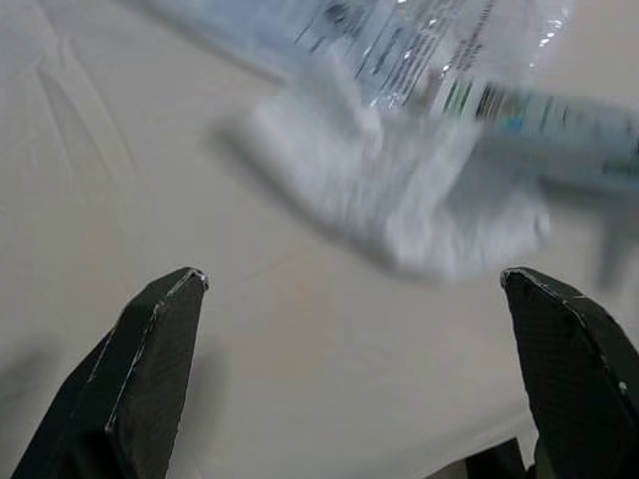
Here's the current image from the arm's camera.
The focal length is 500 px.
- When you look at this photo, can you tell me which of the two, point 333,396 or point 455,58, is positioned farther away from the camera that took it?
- point 455,58
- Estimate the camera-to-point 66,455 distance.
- 63mm
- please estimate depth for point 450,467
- 213mm
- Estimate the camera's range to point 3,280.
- 214mm
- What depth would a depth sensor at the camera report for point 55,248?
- 222mm
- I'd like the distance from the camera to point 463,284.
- 228mm
